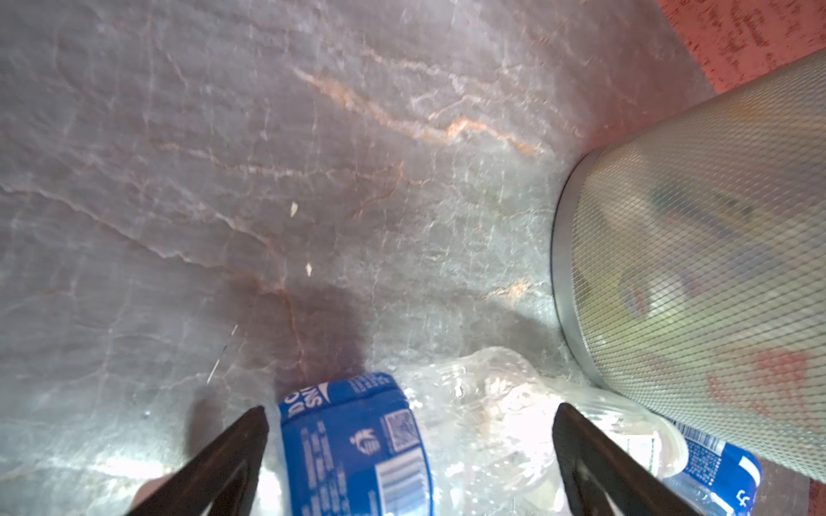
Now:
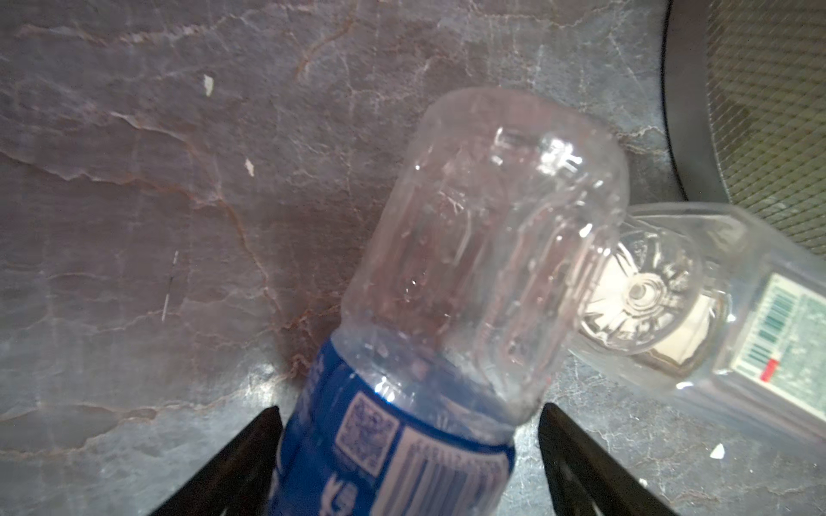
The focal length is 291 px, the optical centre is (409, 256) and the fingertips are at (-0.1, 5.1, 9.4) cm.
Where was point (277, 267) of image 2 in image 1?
[311, 345]
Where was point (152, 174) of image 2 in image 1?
[234, 263]
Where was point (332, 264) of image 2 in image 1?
[351, 346]
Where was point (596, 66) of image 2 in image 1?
[519, 242]
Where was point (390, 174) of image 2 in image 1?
[400, 288]
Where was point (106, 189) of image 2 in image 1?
[193, 269]
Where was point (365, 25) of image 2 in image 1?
[400, 194]
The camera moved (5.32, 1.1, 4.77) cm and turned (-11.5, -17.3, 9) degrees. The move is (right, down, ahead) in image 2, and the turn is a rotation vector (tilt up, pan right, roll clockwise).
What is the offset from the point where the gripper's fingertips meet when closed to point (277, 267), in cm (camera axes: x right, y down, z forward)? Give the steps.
Same point in image 1: (311, 345)
Lens distortion: small
Without the rotation = (311, 345) rotated by (11.5, 17.3, -9) degrees = (414, 288)
Parallax in x = 414 - 277 = 137 px
Pixels from centre = 414 - 409 = 5 px
Depth = (focal length * move right - pixels from centre * move ahead) / parallax = (291 * 5.32 - 5 * 4.77) / 137 = (1548.12 - 23.85) / 137 = 1524.27 / 137 = 11.1 cm
Right of the camera = (x - centre x) * depth / focal length = (277 - 409) * 11.1 / 291 = -5.0 cm
Down from the camera = (y - centre y) * depth / focal length = (267 - 256) * 11.1 / 291 = 0.4 cm
Offset = (right, down, depth) - fingertips = (-5.0, 0.4, 11.1) - (-0.1, 5.1, 9.4) = (-4.9, -4.7, 1.7) cm
Between the fingers? no
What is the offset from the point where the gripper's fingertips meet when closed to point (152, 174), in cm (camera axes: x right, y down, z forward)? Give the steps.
Same point in image 1: (234, 263)
Lens distortion: small
Without the rotation = (234, 263) rotated by (11.5, 17.3, -9) degrees = (336, 225)
Parallax in x = 336 - 152 = 184 px
Pixels from centre = 336 - 409 = -73 px
Depth = (focal length * move right - pixels from centre * move ahead) / parallax = (291 * 5.32 - (-73) * 4.77) / 184 = (1548.12 - (-348.21)) / 184 = 1896.33 / 184 = 10.3 cm
Right of the camera ~ -9.2 cm
Down from the camera ~ -2.7 cm
Offset = (right, down, depth) - fingertips = (-9.2, -2.7, 10.3) - (-0.1, 5.1, 9.4) = (-9.1, -7.8, 0.9) cm
Between the fingers? no
